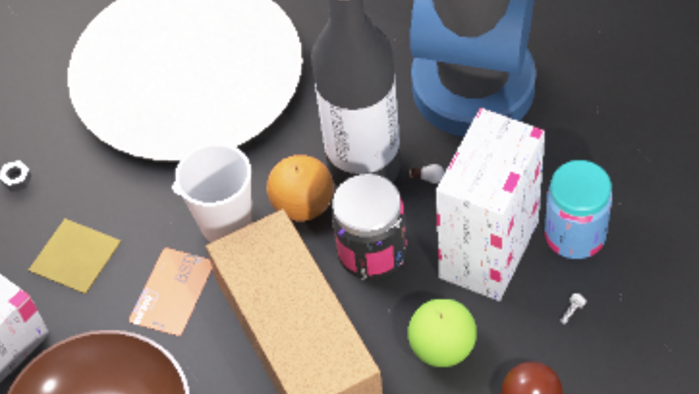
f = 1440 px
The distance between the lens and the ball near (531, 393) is 1.30 m.
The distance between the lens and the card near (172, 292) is 1.44 m.
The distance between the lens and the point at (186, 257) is 1.46 m.
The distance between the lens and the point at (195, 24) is 1.62 m.
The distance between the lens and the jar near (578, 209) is 1.35 m.
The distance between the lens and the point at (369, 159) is 1.43 m.
